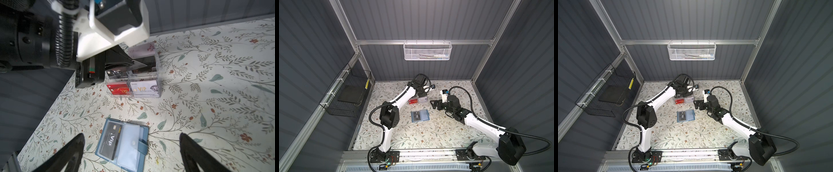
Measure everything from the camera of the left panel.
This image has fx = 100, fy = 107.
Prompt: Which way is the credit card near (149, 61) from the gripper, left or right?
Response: Right.

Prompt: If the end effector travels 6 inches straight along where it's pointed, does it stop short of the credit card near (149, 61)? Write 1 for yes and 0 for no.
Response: 1

